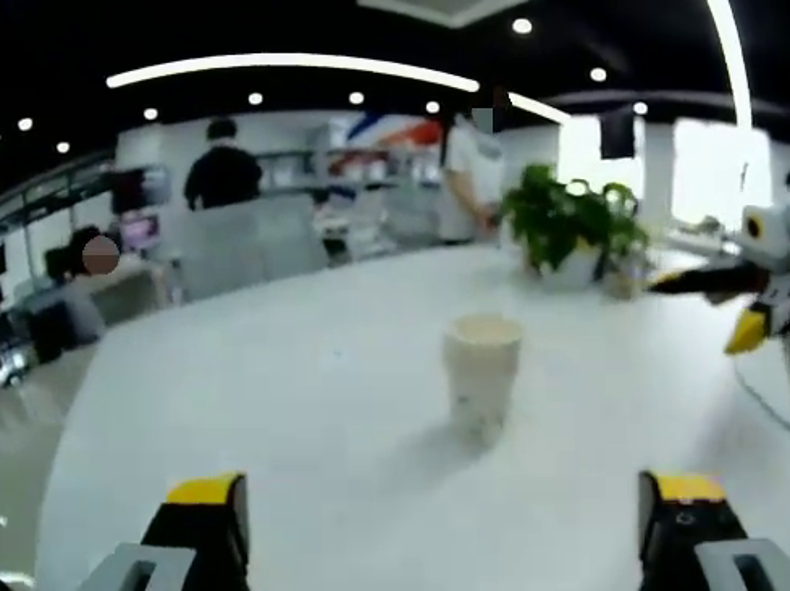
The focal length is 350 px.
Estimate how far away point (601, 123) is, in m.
1.863
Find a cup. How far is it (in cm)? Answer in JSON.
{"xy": [483, 341], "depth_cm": 26.8}
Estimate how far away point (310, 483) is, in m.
0.267
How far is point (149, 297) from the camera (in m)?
1.292
